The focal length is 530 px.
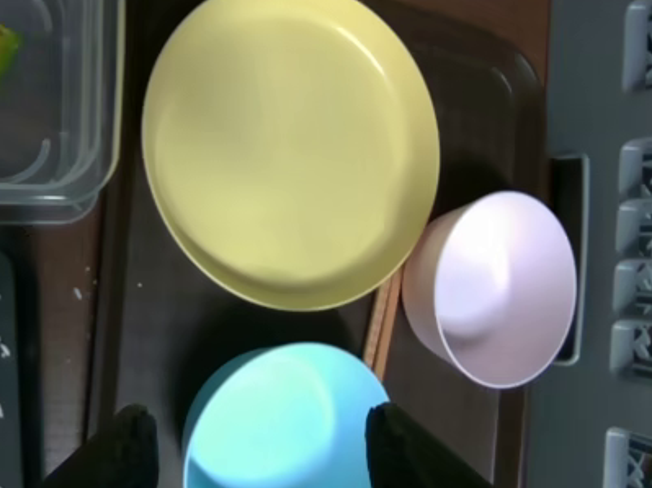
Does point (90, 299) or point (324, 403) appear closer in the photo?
point (90, 299)

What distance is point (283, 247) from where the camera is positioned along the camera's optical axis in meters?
0.308

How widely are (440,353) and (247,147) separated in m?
0.166

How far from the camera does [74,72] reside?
251mm

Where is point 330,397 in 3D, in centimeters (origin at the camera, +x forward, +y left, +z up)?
(31.7, -0.2, -9.1)

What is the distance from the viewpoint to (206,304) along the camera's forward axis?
288 mm

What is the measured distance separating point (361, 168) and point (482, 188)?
0.105 metres

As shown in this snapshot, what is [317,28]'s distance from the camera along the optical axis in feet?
1.018

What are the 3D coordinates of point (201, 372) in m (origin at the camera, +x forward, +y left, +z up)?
(0.286, 0.069, -0.071)

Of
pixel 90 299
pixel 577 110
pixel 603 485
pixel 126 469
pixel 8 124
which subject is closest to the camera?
pixel 126 469

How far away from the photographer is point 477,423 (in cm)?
39.2

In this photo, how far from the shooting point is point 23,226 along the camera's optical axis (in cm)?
23.9

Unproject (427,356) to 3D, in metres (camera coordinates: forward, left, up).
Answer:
(0.368, -0.066, -0.076)

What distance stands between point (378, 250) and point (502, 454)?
189 mm

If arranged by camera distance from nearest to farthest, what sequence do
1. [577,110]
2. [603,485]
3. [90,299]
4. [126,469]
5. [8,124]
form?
[126,469] → [8,124] → [90,299] → [603,485] → [577,110]

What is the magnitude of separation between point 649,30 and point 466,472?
1.272 feet

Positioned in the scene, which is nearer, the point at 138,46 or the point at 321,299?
the point at 138,46

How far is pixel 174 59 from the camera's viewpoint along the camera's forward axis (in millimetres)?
261

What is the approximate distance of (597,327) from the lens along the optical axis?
1.247ft

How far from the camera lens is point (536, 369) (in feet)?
1.138

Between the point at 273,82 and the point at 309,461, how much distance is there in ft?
0.736

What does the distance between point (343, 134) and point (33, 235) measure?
0.607ft

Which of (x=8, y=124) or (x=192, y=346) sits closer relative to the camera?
(x=8, y=124)
